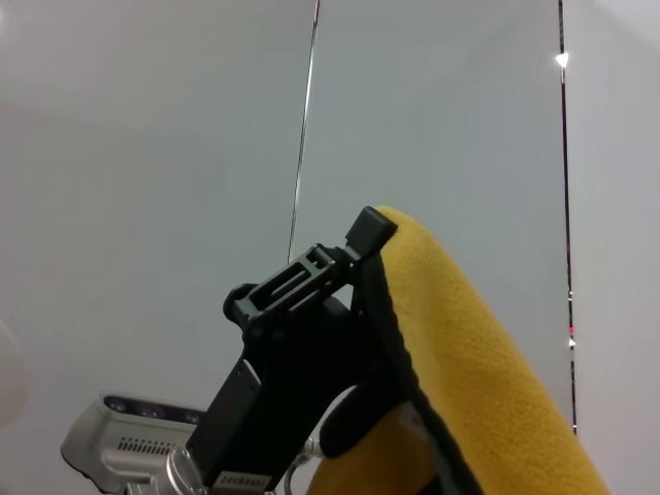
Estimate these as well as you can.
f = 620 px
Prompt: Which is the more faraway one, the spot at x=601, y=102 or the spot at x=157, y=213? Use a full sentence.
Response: Depth comparison of the spot at x=601, y=102 and the spot at x=157, y=213: the farther is the spot at x=601, y=102.

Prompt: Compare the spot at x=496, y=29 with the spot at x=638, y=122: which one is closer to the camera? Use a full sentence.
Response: Of the two, the spot at x=496, y=29 and the spot at x=638, y=122, the one nearest the camera is the spot at x=638, y=122.

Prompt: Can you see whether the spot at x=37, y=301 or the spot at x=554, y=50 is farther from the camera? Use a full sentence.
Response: Of the spot at x=37, y=301 and the spot at x=554, y=50, the more remote from the camera is the spot at x=554, y=50.

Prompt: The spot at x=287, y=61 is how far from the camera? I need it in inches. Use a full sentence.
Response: The depth of the spot at x=287, y=61 is 34 inches.

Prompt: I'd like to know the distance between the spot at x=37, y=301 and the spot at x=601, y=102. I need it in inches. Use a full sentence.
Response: The real-world distance between the spot at x=37, y=301 and the spot at x=601, y=102 is approximately 31 inches.

